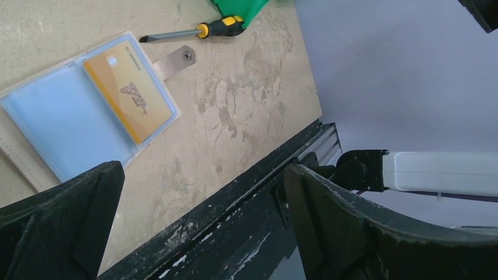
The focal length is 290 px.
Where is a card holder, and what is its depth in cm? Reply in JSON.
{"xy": [64, 122], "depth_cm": 21.6}
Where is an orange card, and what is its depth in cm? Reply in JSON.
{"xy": [127, 92], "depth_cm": 26.4}
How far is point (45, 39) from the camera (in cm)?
22.8
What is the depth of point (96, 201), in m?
0.116
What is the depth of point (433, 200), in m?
0.675
